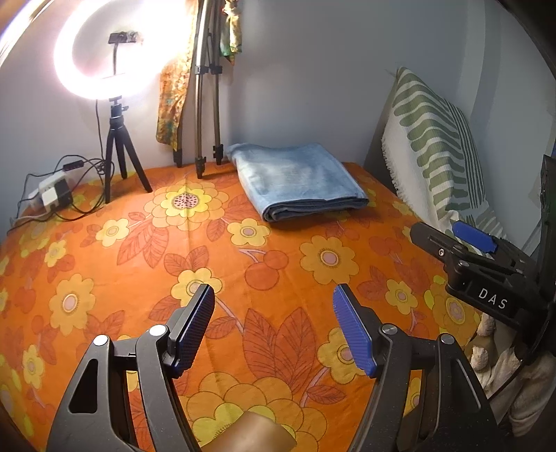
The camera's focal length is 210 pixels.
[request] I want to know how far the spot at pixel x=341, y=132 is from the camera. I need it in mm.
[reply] approx. 569 mm
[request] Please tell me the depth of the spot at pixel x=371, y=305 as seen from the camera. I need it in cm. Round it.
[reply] approx. 26 cm
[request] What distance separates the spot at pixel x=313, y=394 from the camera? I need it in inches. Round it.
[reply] approx. 7 in
